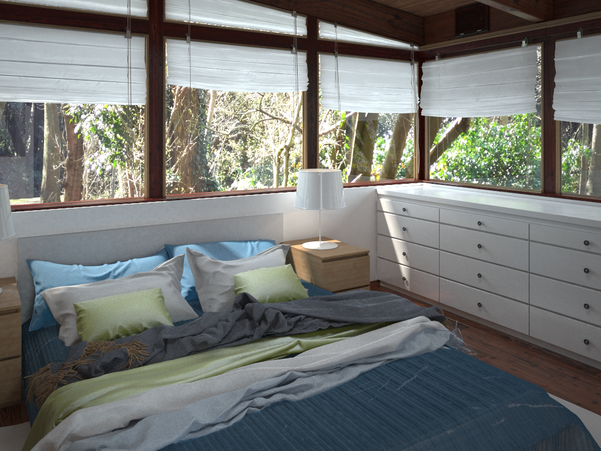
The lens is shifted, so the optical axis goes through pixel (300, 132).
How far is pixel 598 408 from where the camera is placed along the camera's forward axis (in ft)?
8.50

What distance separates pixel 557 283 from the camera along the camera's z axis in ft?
10.5

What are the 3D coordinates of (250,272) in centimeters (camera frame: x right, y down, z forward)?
(-31, 88, 325)

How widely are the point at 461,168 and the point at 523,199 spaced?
2.90 feet

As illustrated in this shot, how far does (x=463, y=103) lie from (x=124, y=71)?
287cm

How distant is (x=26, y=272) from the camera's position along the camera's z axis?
3.15m

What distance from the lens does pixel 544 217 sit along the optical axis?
3275 millimetres

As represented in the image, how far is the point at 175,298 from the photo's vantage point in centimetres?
302

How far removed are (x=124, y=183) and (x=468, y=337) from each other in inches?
103

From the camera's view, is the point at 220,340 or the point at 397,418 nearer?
the point at 397,418

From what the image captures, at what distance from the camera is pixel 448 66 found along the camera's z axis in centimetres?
477

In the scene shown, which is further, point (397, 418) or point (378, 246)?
point (378, 246)

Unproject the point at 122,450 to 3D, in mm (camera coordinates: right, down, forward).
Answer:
(-560, 1001, 1614)

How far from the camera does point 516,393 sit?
2.16m

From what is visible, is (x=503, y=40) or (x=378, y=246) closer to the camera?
(x=503, y=40)

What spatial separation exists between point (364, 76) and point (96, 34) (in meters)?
2.35

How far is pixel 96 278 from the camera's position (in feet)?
10.1

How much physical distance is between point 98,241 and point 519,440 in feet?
8.64

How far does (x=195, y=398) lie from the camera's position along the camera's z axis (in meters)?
2.03

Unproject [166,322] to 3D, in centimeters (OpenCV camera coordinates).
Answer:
(-73, 102, 277)

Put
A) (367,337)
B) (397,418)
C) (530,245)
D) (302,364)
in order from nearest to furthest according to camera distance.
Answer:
1. (397,418)
2. (302,364)
3. (367,337)
4. (530,245)

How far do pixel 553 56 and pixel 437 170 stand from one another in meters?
1.53

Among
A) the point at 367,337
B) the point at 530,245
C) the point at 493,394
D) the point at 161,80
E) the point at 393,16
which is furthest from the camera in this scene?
the point at 393,16
